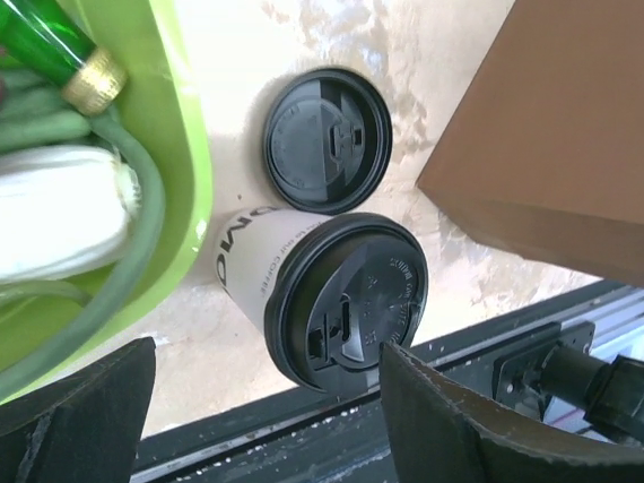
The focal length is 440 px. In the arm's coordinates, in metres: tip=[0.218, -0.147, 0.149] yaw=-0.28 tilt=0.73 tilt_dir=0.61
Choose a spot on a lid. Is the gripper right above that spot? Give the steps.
Lid: pixel (329, 129)
Where the gripper would land: (158, 256)
Error right in the picture ≈ 0.114 m
Error up in the picture ≈ 0.074 m
Picture right, in the arm's axes = (cos(yaw), sin(yaw)) = (cos(-0.28), sin(-0.28)) = (0.961, -0.276)
Picture up, in the arm's axes = (-sin(yaw), cos(yaw)) = (0.276, 0.961)
Move = error right · picture right + error up · picture up = 0.114 · (0.961, -0.276) + 0.074 · (0.276, 0.961) = (0.130, 0.040) m
Goal = tip + move = (0.218, -0.147) + (0.130, 0.040) = (0.348, -0.107) m
Distance to move = √(0.130² + 0.040²) = 0.136 m
Lined up (within 0.02 m)? 0.136 ≥ 0.02, so no
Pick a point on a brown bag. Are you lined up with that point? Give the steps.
Brown bag: pixel (534, 169)
Where the gripper would land: (158, 256)
Error right in the picture ≈ 0.221 m
Error up in the picture ≈ 0.051 m
Picture right, in the arm's axes = (cos(yaw), sin(yaw)) = (cos(-0.28), sin(-0.28)) = (0.961, -0.276)
Picture up, in the arm's axes = (-sin(yaw), cos(yaw)) = (0.276, 0.961)
Move = error right · picture right + error up · picture up = 0.221 · (0.961, -0.276) + 0.051 · (0.276, 0.961) = (0.226, -0.012) m
Goal = tip + move = (0.218, -0.147) + (0.226, -0.012) = (0.444, -0.159) m
Distance to move = √(0.226² + (-0.012)²) = 0.226 m
Lined up (within 0.02 m)? 0.226 ≥ 0.02, so no
